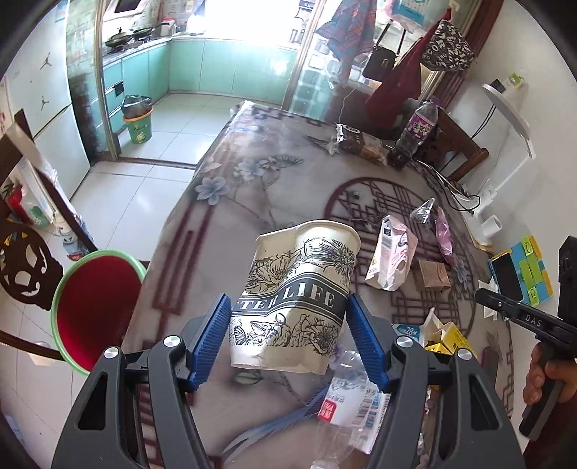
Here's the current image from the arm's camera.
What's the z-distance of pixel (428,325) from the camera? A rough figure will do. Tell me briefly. The distance from the camera to pixel (428,325) is 12 inches.
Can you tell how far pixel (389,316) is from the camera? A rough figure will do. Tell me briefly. The camera is separated from pixel (389,316) by 12 inches.
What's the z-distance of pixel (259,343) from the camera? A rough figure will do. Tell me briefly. Pixel (259,343) is at a depth of 4 inches.
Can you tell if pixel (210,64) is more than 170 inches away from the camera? no
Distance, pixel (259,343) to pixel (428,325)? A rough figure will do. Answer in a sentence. The direct distance between pixel (259,343) and pixel (428,325) works out to 13 inches.
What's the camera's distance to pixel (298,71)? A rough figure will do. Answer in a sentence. From the look of it, pixel (298,71) is 33 inches from the camera.
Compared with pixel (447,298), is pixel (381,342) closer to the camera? yes
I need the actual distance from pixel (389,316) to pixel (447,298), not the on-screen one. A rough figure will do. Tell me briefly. Pixel (389,316) and pixel (447,298) are 7 inches apart.
